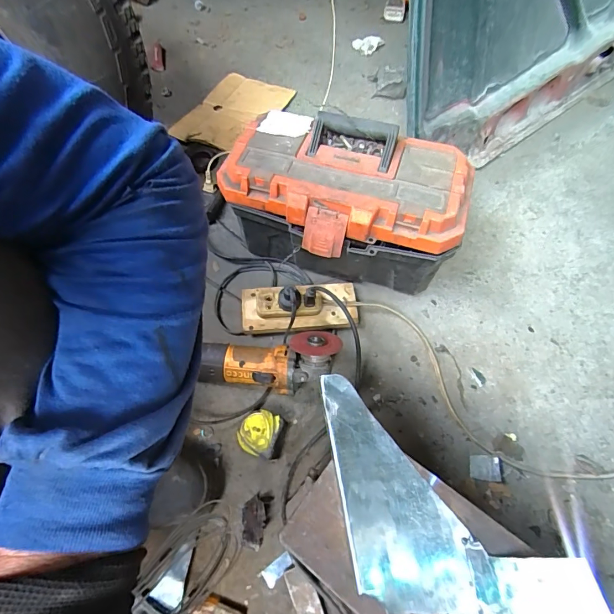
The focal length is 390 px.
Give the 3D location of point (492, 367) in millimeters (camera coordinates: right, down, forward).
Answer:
(311, 101, 654)

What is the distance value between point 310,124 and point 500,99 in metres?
0.474

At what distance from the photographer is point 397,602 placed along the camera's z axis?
295 millimetres

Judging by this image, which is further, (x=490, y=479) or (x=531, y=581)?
(x=490, y=479)

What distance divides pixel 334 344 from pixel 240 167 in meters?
0.306

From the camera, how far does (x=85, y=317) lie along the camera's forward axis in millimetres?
207

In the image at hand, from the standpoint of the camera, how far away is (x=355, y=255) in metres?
0.604

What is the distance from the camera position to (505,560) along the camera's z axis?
1.010 feet

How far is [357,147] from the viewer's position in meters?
0.629

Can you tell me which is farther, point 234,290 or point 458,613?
point 234,290

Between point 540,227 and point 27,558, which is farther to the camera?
point 540,227

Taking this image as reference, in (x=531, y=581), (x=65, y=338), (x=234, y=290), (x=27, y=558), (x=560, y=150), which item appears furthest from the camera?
(x=560, y=150)

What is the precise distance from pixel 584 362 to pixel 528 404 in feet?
0.433

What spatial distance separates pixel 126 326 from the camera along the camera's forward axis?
211 mm

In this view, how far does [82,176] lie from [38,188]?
2.3 centimetres

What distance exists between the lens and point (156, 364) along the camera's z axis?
218 mm

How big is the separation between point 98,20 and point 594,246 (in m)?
0.915

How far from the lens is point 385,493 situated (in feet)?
1.098

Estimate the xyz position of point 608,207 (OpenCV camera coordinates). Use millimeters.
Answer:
(643, -213, 830)

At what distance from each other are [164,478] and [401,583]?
34.3 cm

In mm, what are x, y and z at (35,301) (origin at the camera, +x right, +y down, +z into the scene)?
(-143, -3, 205)

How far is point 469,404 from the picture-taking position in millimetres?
624

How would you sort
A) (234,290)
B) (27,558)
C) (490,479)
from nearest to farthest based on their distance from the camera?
(27,558) < (490,479) < (234,290)
